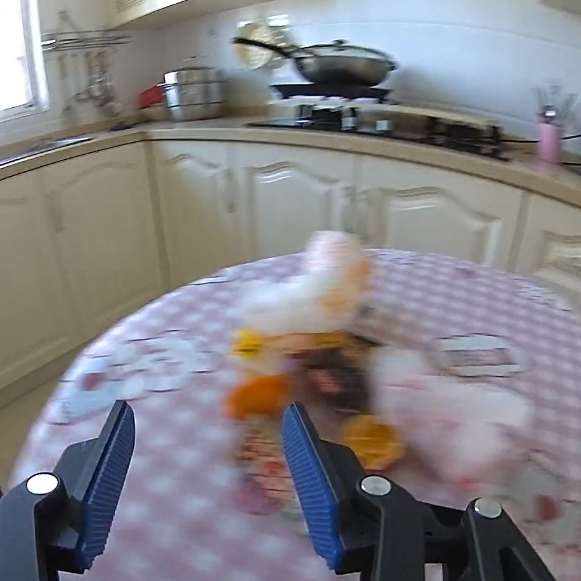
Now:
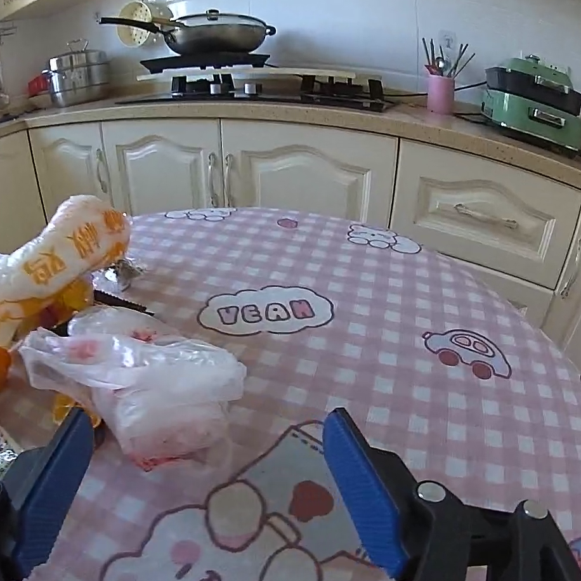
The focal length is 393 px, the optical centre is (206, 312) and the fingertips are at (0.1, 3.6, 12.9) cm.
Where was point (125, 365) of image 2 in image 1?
[455, 405]
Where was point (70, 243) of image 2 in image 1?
[351, 281]
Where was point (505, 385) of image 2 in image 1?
out of view
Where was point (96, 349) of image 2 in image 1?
[421, 387]
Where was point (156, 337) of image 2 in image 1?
[441, 376]
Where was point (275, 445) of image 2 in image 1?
[522, 468]
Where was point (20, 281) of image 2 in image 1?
[313, 315]
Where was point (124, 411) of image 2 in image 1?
[467, 442]
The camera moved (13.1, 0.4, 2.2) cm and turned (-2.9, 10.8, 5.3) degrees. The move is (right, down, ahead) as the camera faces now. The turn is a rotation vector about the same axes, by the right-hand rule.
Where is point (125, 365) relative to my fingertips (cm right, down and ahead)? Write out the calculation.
Match in image 1: (455, 405)
Lens distortion: too large to triangulate
Depth by eye ~ 16.5 cm
Right of the camera = (x - centre x) * depth / focal length = (125 - 206) * 16.5 / 393 = -3.4 cm
Down from the camera = (y - centre y) * depth / focal length = (365 - 312) * 16.5 / 393 = 2.2 cm
Offset = (right, down, depth) - fingertips = (-3.4, 2.2, 16.5) - (0.1, 3.6, 12.9) = (-3.5, -1.4, 3.6) cm
Between the fingers? no
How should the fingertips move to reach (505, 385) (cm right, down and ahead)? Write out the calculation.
Match in image 1: out of view, so can't triangulate
Depth by eye ~ 19.5 cm
Right of the camera ~ 19.3 cm
Down from the camera ~ 4.7 cm
Offset = (right, down, depth) - fingertips = (19.3, 4.7, 19.5) - (0.1, 3.6, 12.9) = (19.2, 1.1, 6.6) cm
Between the fingers? no
